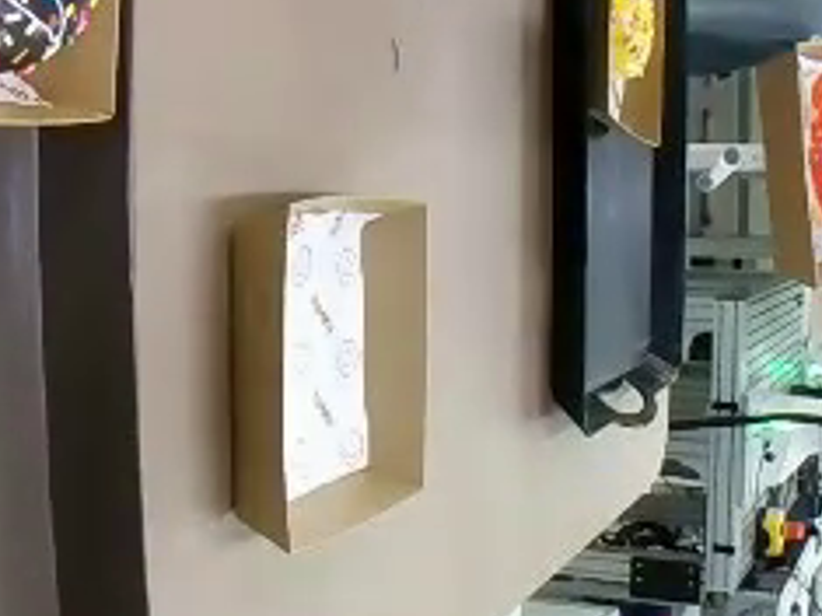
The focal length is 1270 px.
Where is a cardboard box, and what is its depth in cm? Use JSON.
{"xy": [288, 516], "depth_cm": 54.2}
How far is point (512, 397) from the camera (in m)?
0.807
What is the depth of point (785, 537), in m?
2.764
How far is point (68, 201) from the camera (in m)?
0.394
